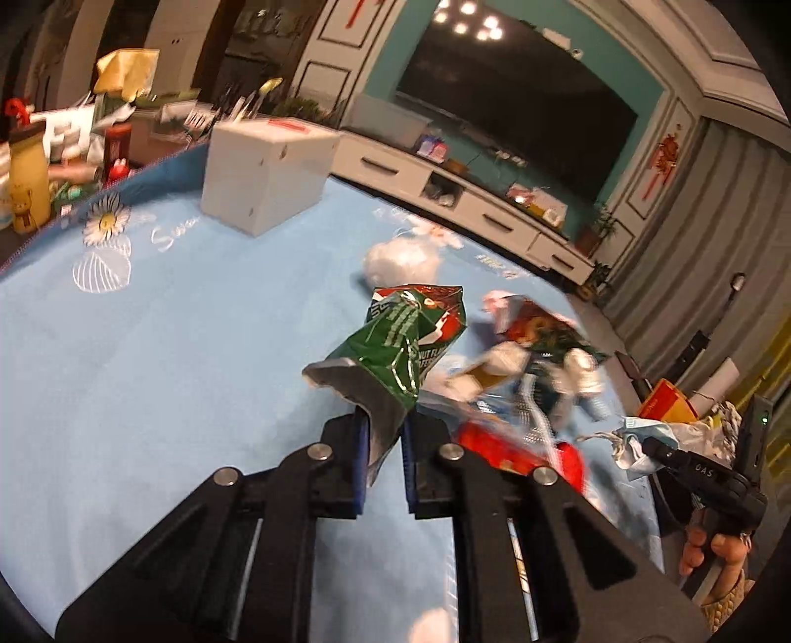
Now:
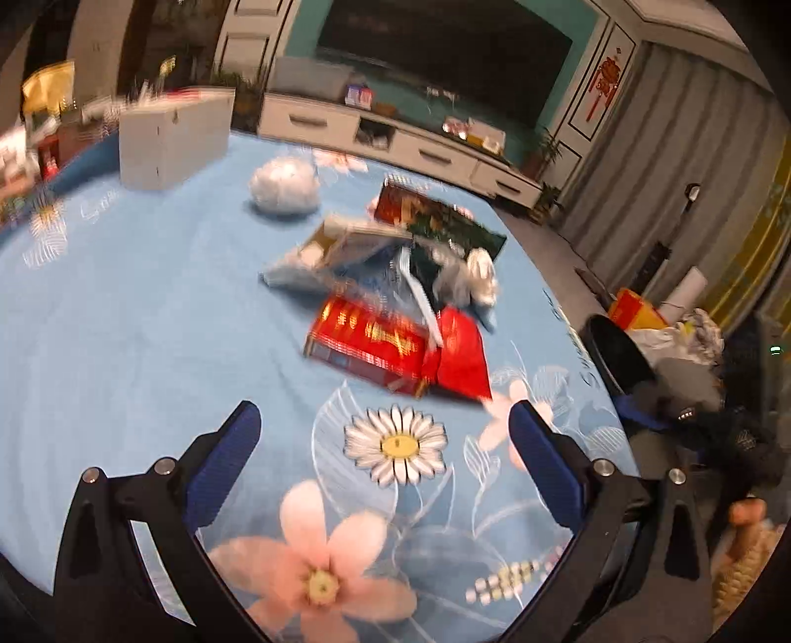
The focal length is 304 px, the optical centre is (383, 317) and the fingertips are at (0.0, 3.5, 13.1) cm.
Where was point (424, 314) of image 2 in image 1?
[548, 449]
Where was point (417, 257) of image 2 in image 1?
[540, 383]
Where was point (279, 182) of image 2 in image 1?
[405, 268]
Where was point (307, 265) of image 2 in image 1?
[458, 396]
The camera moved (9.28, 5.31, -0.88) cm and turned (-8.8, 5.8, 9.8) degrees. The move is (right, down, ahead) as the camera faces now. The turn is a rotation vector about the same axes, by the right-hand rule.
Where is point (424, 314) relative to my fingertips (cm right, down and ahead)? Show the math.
Match in image 1: (548, 449)
Lens distortion: too large to triangulate
Estimated depth ~ 23.6 cm
Right of the camera = (x - centre x) * depth / focal length = (424 - 383) * 23.6 / 304 = 3.2 cm
Down from the camera = (y - centre y) * depth / focal length = (314 - 317) * 23.6 / 304 = -0.2 cm
From the fingertips = (right, down, depth) - fingertips = (3.2, -0.2, 23.6) - (0.0, 3.5, 13.1) = (3.2, -3.7, 10.5) cm
Would the fingertips close on that exact spot? no
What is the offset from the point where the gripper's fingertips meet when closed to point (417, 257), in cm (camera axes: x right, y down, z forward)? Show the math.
Match in image 1: (540, 383)
Lens distortion: too large to triangulate
Estimated depth ~ 28.0 cm
Right of the camera = (x - centre x) * depth / focal length = (417 - 383) * 28.0 / 304 = 3.1 cm
Down from the camera = (y - centre y) * depth / focal length = (257 - 317) * 28.0 / 304 = -5.5 cm
From the fingertips = (right, down, depth) - fingertips = (3.1, -5.5, 28.0) - (0.0, 3.5, 13.1) = (3.1, -9.0, 14.9) cm
Would the fingertips close on that exact spot? no
